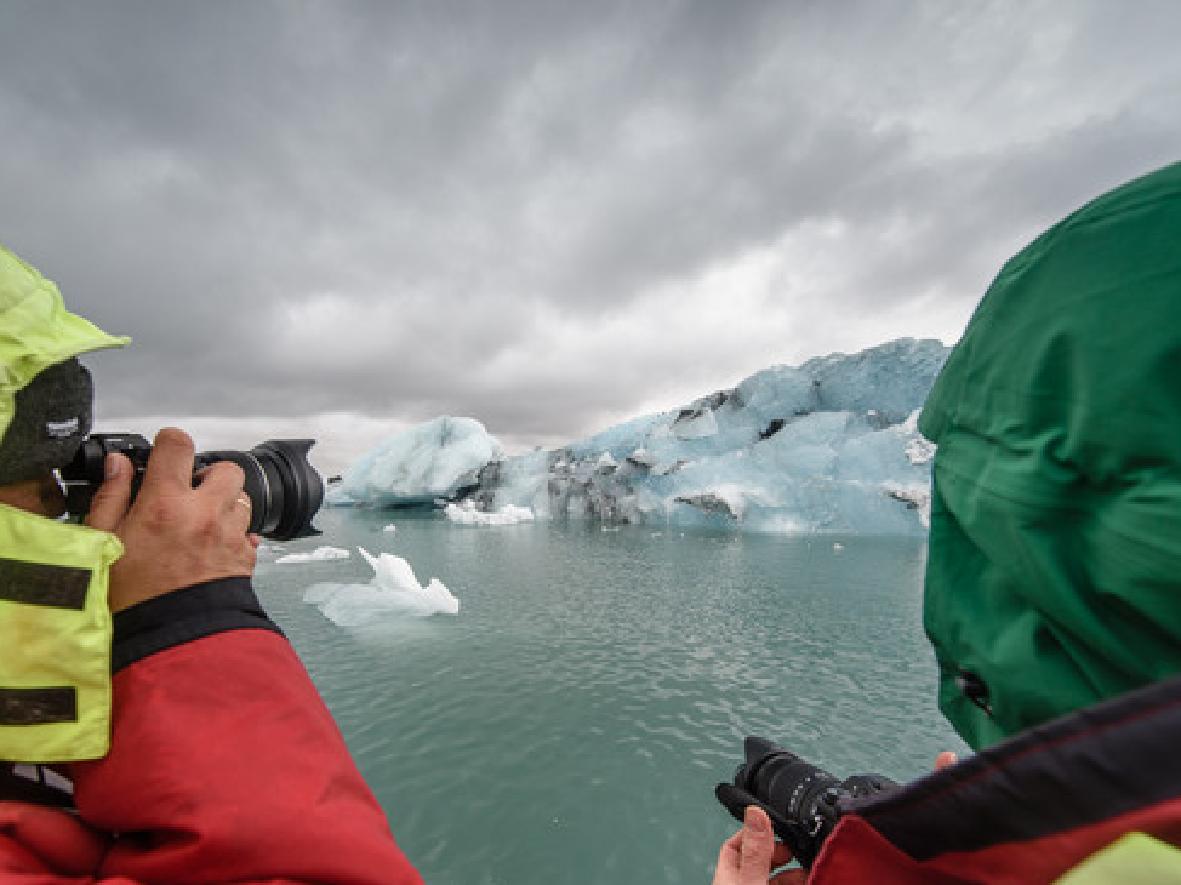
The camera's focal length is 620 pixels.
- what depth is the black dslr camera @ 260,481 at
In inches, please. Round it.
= 19
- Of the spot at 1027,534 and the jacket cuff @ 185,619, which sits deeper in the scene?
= jacket cuff @ 185,619
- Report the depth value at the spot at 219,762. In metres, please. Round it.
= 0.31
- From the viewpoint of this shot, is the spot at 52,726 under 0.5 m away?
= Yes.
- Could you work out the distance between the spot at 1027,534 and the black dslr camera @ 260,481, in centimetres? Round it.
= 48
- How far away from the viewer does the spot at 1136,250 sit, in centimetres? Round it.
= 27
